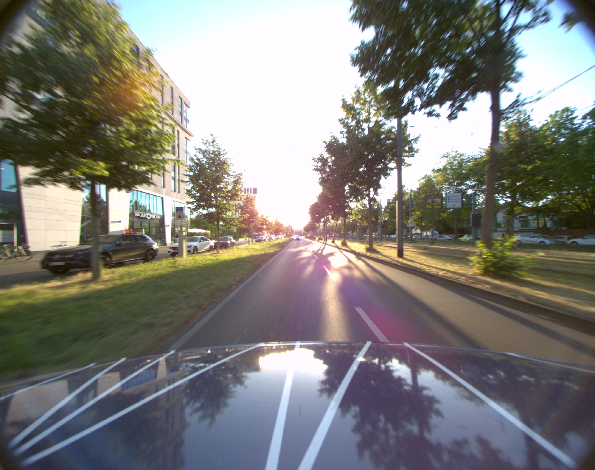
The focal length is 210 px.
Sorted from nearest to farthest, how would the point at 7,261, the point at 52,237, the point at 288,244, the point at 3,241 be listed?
the point at 7,261 → the point at 3,241 → the point at 52,237 → the point at 288,244

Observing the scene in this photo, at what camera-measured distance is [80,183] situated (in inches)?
266

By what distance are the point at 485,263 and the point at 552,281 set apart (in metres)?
2.64

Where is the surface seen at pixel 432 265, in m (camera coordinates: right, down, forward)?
(6.13, 1.30, 9.59)

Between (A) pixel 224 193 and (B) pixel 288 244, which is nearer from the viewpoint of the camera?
(A) pixel 224 193

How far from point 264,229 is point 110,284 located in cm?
2791

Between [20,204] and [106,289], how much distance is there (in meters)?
16.7

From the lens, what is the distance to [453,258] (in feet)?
39.2

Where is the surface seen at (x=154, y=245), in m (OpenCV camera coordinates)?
(-8.36, 0.45, 12.08)

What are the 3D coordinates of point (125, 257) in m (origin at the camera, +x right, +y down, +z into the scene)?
(-8.18, 0.94, 9.85)

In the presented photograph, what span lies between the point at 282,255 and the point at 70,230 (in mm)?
18080

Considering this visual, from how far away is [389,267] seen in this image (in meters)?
9.67

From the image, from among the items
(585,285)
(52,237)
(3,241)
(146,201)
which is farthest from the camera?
(146,201)

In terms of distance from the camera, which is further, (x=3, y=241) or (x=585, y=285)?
(x=3, y=241)

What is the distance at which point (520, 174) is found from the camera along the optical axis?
14005 mm

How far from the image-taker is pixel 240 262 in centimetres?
1147

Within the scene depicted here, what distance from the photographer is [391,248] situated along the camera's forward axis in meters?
19.6

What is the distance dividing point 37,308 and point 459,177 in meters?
43.0

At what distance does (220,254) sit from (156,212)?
18.9 meters

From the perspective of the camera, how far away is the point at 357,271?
906 cm

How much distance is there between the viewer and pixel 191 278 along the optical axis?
7494 millimetres

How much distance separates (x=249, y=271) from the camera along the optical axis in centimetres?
905

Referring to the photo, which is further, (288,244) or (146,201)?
(288,244)
